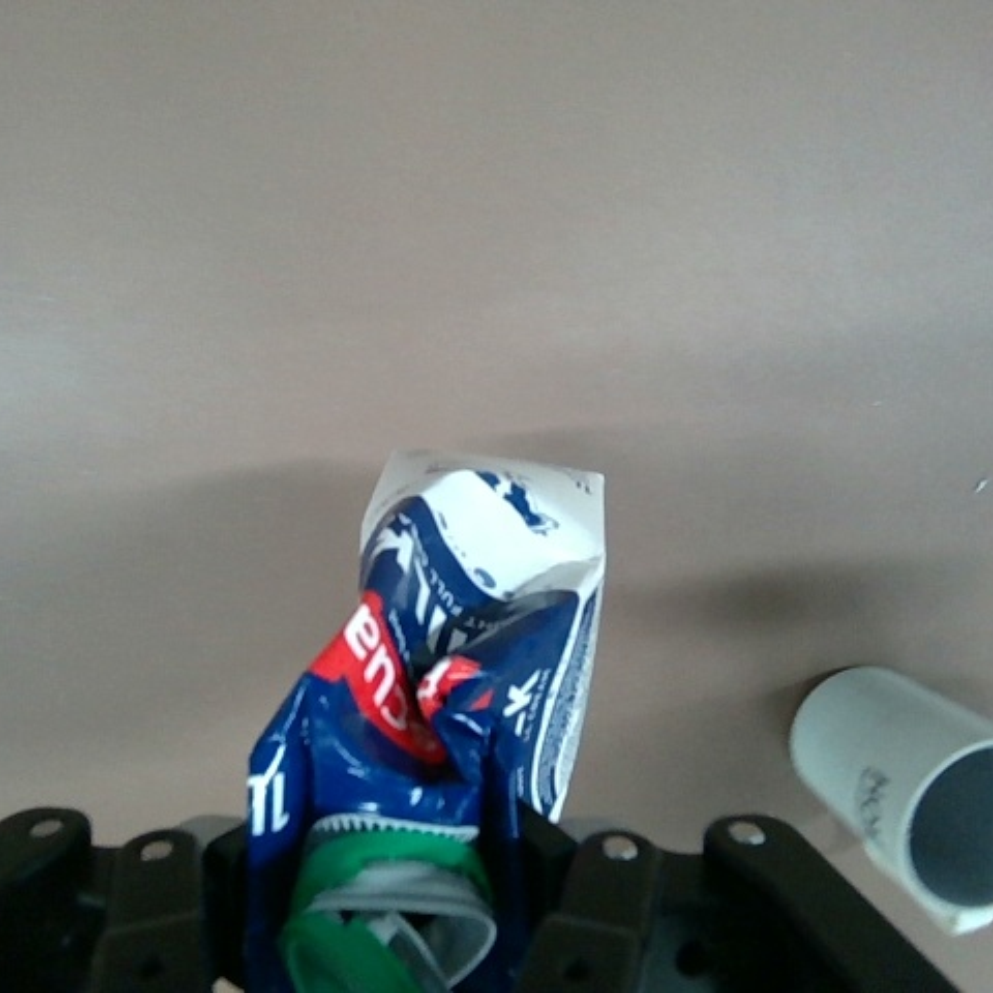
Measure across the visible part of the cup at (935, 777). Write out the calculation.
Real size ~ 7.8 cm
Opposite edges: (866, 849), (989, 722)
Size in the image = sqrt((989 - 866)**2 + (849 - 722)**2) = 177 px
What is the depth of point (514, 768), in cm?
12.6
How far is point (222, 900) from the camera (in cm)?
11.1
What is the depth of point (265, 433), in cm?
37.2
